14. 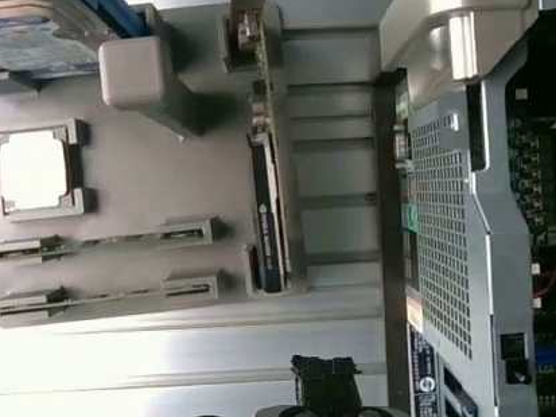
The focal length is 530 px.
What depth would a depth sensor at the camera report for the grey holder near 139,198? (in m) The picture puts the grey holder near 139,198 at a depth of 0.365 m.
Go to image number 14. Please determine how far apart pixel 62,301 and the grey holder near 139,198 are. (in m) The grey holder near 139,198 lies at a distance from pixel 62,301 of about 0.084 m.
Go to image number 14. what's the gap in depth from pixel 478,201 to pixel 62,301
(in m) Taking pixel 478,201 as the reference, pixel 62,301 is farther away by 0.142 m.
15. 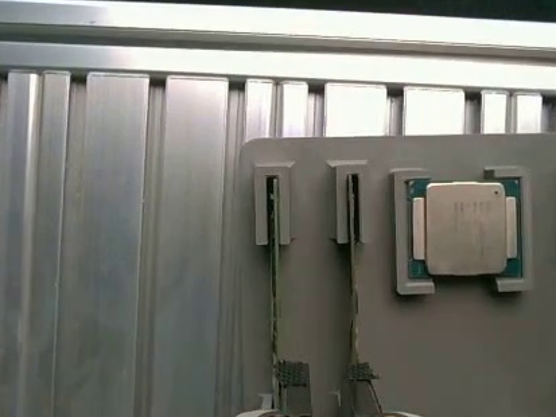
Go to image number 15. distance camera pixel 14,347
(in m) Judging by eye, pixel 14,347 is 0.272 m from the camera.
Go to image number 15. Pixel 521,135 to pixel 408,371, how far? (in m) Pixel 521,135 and pixel 408,371 sit about 0.129 m from each other.
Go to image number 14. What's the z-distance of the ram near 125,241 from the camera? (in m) The camera sees the ram near 125,241 at a depth of 0.362 m.
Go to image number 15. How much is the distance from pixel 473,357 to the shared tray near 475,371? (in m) Taking depth into account, pixel 473,357 and the shared tray near 475,371 are 0.007 m apart.
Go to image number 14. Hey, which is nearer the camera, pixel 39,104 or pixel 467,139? Weighing pixel 39,104 against pixel 467,139 for camera distance, the nearer is pixel 467,139.
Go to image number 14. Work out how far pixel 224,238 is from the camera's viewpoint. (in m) Judging by eye, pixel 224,238 is 0.363 m from the camera.
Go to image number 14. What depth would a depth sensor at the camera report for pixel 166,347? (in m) Relative to the camera, pixel 166,347 sits at a depth of 0.379 m.
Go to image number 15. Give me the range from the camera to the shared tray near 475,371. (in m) The camera's distance to the shared tray near 475,371 comes out to 0.258 m.
